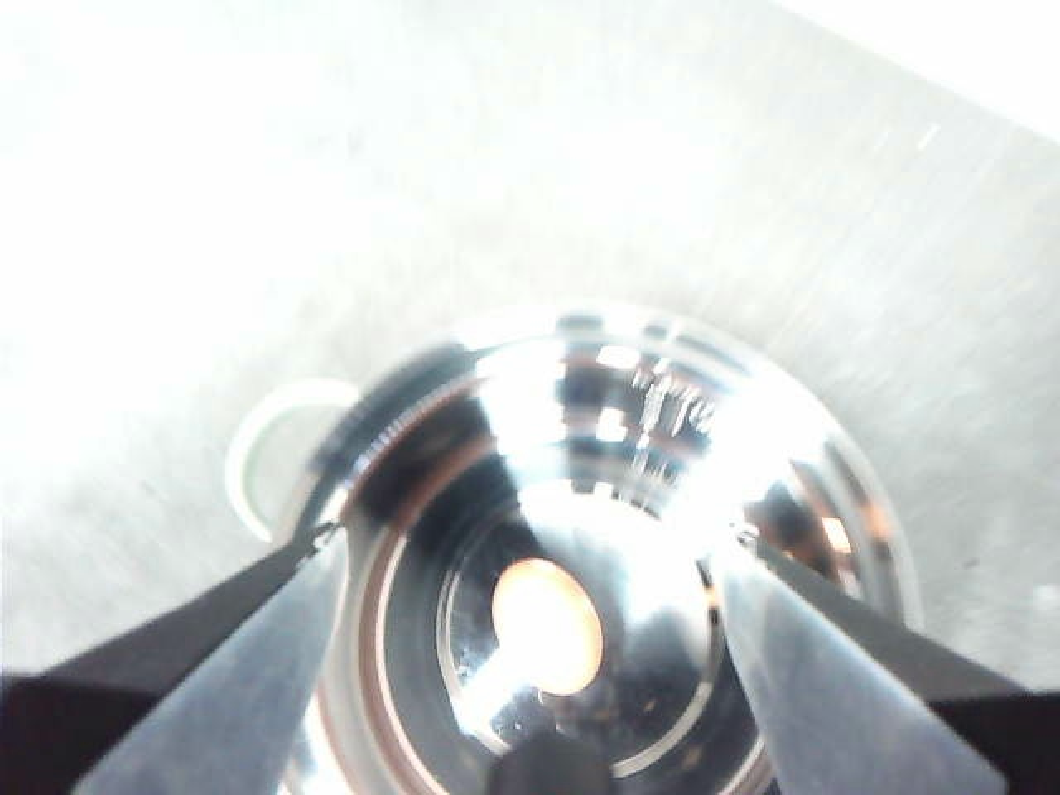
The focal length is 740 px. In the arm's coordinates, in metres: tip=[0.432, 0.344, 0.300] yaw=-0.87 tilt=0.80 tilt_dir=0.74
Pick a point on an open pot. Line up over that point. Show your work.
Open pot: at (613, 549)
Spot straight below the gripper: (556, 660)
Gap right in the image: about 0.028 m
Gap up in the image: about 0.052 m
Image right, in the arm's axes = (cos(yaw), sin(yaw)) = (cos(-0.87), sin(-0.87)) = (0.645, -0.764)
Image up, in the arm's axes = (-sin(yaw), cos(yaw)) = (0.764, 0.645)
Move = gap right * image right + gap up * image up = 0.028 * (0.645, -0.764) + 0.052 * (0.764, 0.645) = (0.058, 0.012) m
New position = tip + move = (0.432, 0.344) + (0.058, 0.012) = (0.490, 0.356) m
Distance to move = sqrt(0.058^2 + 0.012^2) = 0.059 m
Lined up before moving (within 0.02 m)? 0.059 >= 0.02, so no
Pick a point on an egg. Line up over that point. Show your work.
Egg: at (547, 623)
Spot straight below the gripper: (556, 660)
Gap right in the image: about -0.004 m
Gap up in the image: about 0.017 m
Image right, in the arm's axes = (cos(yaw), sin(yaw)) = (cos(-0.87), sin(-0.87)) = (0.645, -0.764)
Image up, in the arm's axes = (-sin(yaw), cos(yaw)) = (0.764, 0.645)
Move = gap right * image right + gap up * image up = -0.004 * (0.645, -0.764) + 0.017 * (0.764, 0.645) = (0.010, 0.014) m
New position = tip + move = (0.432, 0.344) + (0.010, 0.014) = (0.442, 0.358) m
Distance to move = sqrt(0.010^2 + 0.014^2) = 0.017 m
Lined up before moving (within 0.02 m)? 0.017 < 0.02, so yes
